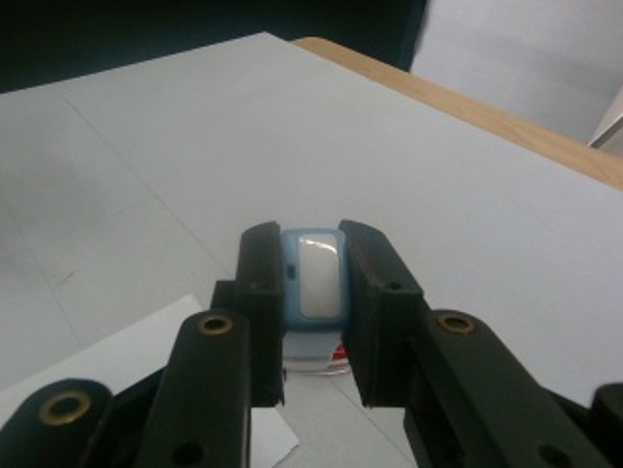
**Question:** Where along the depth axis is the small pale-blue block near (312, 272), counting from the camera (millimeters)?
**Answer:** Around 91 mm.

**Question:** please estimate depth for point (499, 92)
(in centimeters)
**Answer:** Roughly 160.5 cm.

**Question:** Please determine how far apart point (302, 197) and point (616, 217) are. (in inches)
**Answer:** That's roughly 9.2 in.

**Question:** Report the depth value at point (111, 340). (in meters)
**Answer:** It's roughly 0.217 m from the lens.

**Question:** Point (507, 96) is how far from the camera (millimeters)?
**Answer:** About 1596 mm.

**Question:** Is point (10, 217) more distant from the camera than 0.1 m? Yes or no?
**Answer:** Yes

